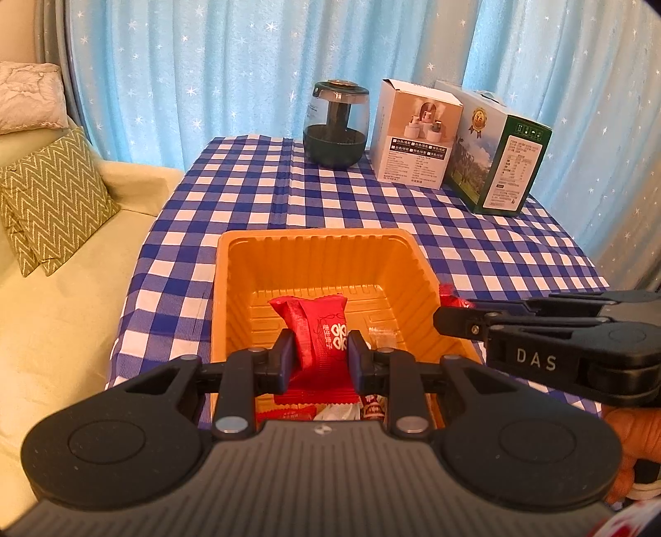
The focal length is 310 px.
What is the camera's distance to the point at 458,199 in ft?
1.845

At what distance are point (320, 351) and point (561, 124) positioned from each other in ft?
3.216

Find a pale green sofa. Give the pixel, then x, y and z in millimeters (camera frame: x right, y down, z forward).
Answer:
[62,309], at (-727, 134, 626)

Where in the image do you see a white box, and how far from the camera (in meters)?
(415,132), 0.507 meters

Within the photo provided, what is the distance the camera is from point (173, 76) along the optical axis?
0.774 metres

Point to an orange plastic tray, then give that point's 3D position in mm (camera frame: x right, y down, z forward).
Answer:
[231,289], at (-82, 25, 269)

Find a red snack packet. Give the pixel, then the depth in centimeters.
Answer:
(318, 331), 14.7 centimeters

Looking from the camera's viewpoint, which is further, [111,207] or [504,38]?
[111,207]

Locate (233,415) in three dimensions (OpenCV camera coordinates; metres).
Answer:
(-0.021, 0.036, 0.063)

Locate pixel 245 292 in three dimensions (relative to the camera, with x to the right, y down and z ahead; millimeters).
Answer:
(-81, 32, 317)

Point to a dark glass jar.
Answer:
(334, 124)

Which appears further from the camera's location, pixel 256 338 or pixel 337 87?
pixel 337 87

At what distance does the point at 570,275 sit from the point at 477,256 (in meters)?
0.221

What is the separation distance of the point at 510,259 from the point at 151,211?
3.508ft

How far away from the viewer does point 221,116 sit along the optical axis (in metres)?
0.865

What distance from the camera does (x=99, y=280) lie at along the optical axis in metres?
0.724

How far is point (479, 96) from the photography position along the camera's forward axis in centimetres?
49.1

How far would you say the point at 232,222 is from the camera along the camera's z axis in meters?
0.421

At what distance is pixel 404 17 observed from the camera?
616 mm

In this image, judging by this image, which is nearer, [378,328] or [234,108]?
[378,328]

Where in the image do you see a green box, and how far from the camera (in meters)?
(495, 157), 0.451 meters

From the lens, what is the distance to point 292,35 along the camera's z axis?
65.5 centimetres

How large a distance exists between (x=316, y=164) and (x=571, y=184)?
2.751 feet
